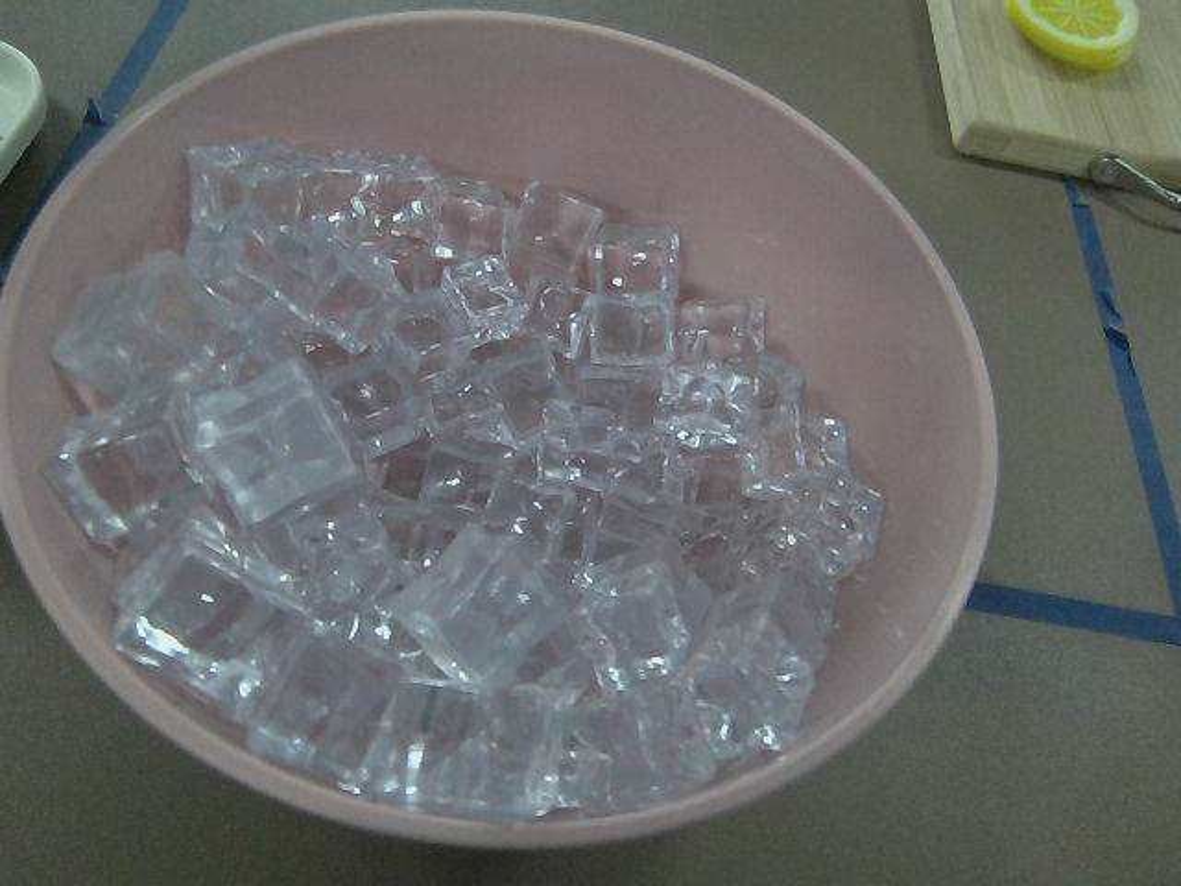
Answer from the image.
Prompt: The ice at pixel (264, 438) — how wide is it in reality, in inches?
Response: 1.1 in

